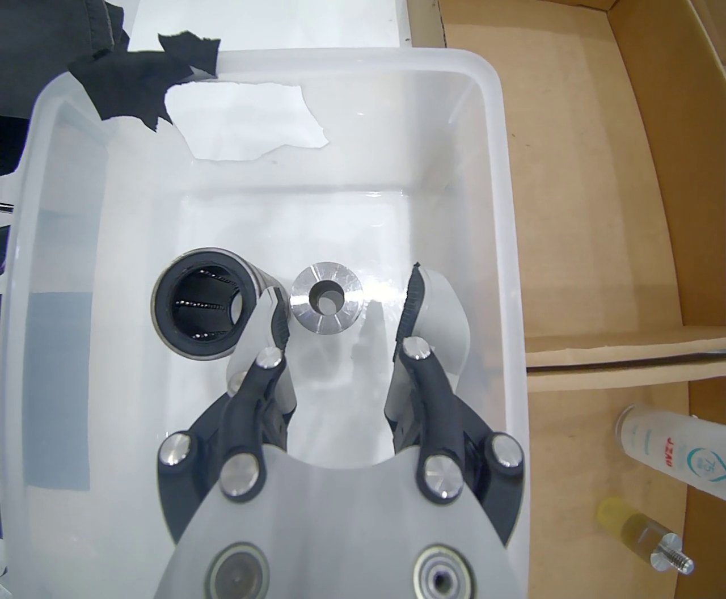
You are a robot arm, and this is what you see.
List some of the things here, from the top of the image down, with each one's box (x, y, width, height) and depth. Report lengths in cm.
black tape: [69, 32, 151, 99], 11.0 cm
clear plastic bin: [2, 49, 527, 550], 17.4 cm
silver metal ring: [290, 261, 74, 74], 15.1 cm

